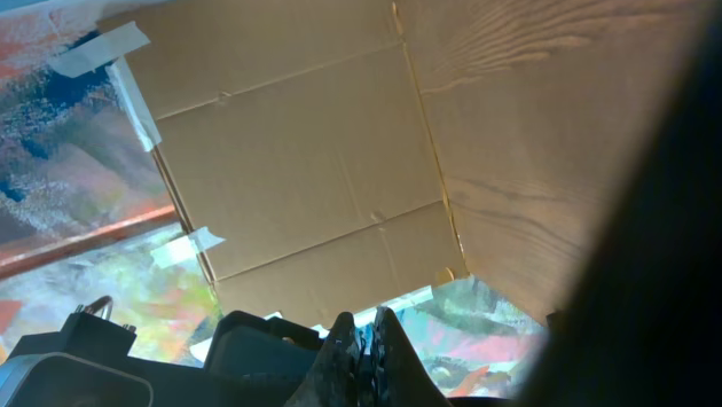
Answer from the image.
Query: Which object has the greater depth, pixel (458, 346) or pixel (117, 156)? Answer in a sentence.
Result: That's pixel (458, 346).
Query: Which object has the greater depth, pixel (327, 185) or pixel (699, 23)? Answer in a sentence.
Result: That's pixel (327, 185).
Query: Which object has the greater depth, pixel (318, 26) or pixel (437, 358)? Answer in a sentence.
Result: That's pixel (437, 358).
Query: depth from camera for pixel (132, 304)
(Unit: cm) Answer in a sentence.
Result: I'd estimate 85.0 centimeters.
Query: What's the length of the vector from pixel (318, 26) to pixel (437, 358) in cm? Tell me briefly.
Result: 88.3 centimeters or so.
